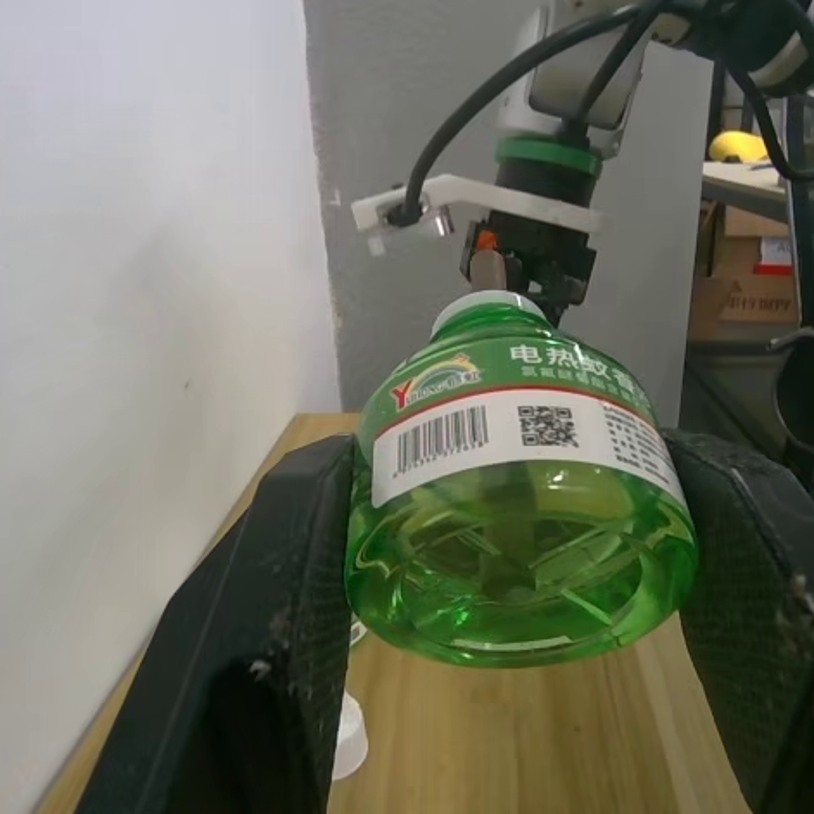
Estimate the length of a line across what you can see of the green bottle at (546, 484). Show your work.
Real size ≈ 3.7 cm
Endpoints: (357, 465), (684, 498)
Size in pixels = √((684 − 357)² + (498 − 465)²) = 329 px
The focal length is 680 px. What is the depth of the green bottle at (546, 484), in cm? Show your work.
Depth = focal length × real size / size in pixels = 680 × 3.7 / 329 = 7.6 cm
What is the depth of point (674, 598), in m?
0.082
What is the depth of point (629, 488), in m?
0.071
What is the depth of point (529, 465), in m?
0.069
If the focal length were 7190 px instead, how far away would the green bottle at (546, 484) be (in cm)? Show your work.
Depth = focal length × real size / size in pixels = 7190 × 3.7 / 329 = 80.9 cm
